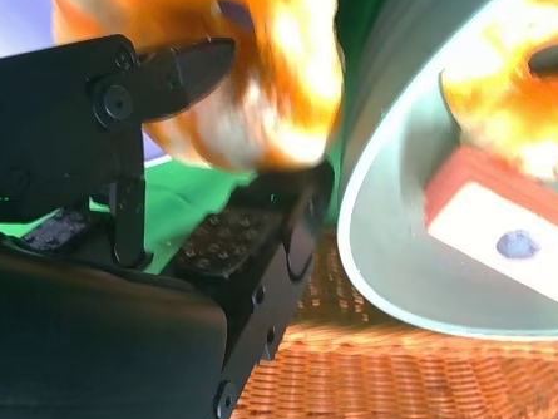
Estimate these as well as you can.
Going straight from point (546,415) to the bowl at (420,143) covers 25.5 centimeters.
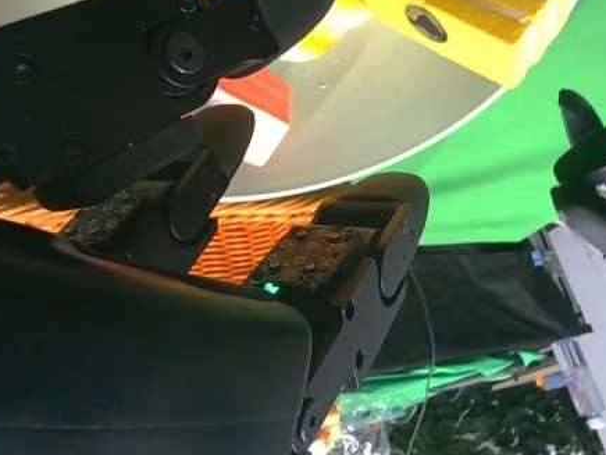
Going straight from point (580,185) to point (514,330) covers 86.2 centimeters.
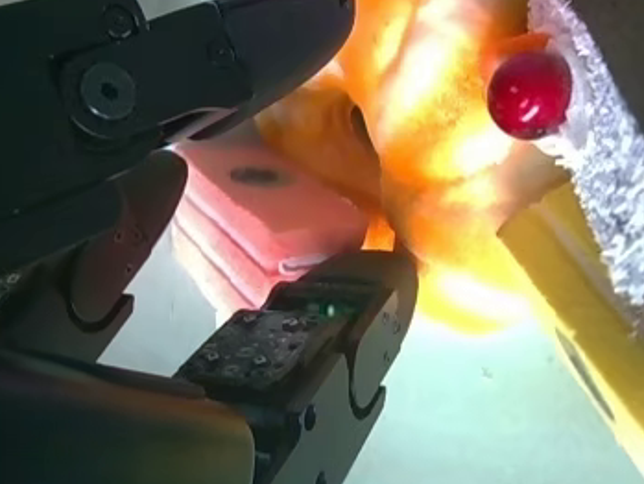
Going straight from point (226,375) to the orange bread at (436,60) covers 7.8 centimeters.
